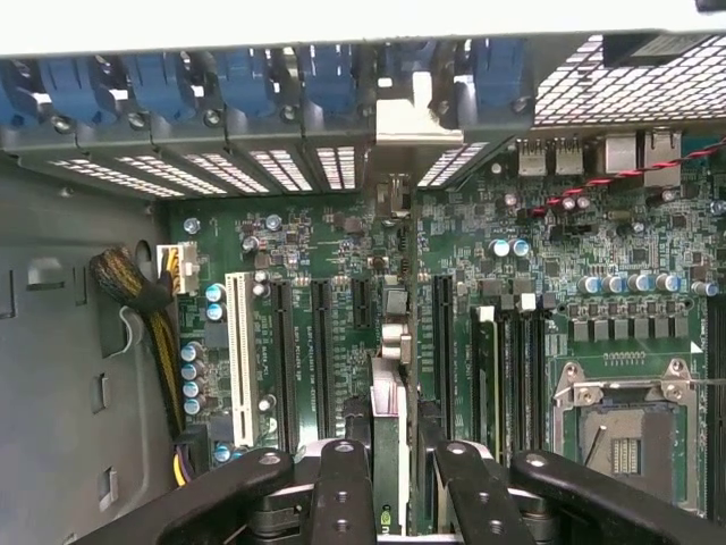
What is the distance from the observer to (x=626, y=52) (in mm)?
94

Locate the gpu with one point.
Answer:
[390,432]

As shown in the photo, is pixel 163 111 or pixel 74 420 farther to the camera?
pixel 74 420

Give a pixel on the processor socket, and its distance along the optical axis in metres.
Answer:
(623, 437), 0.232 metres

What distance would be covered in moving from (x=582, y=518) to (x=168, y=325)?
0.612ft

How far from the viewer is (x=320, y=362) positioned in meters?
0.226

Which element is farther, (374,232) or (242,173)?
(374,232)

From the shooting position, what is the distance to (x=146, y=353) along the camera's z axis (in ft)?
0.693

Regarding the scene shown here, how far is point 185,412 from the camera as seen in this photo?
0.755ft

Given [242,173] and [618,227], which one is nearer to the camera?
[242,173]

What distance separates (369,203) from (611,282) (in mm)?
128

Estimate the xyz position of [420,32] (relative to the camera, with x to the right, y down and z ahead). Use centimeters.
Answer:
(1.0, -4.3, 7.7)

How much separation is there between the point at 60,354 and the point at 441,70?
0.153 m

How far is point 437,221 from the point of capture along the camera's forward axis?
9.02 inches

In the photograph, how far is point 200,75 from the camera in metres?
0.112

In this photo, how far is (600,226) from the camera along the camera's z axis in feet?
0.753

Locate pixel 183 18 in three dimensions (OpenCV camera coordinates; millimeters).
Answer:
(-31, -45, 77)

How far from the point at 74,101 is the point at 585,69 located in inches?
5.53

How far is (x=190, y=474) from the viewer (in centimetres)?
20.4
